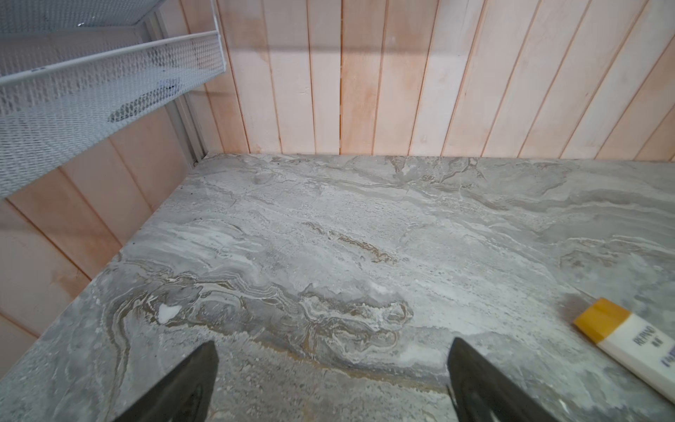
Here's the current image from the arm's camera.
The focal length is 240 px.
Quick one: depth of point (603, 203) in cm? Around 32.6 centimetres
the depth at point (554, 339) in cm? Around 19.9 centimetres
How far into the scene is point (501, 157), counting from the camera in cm? Around 41.8 centimetres
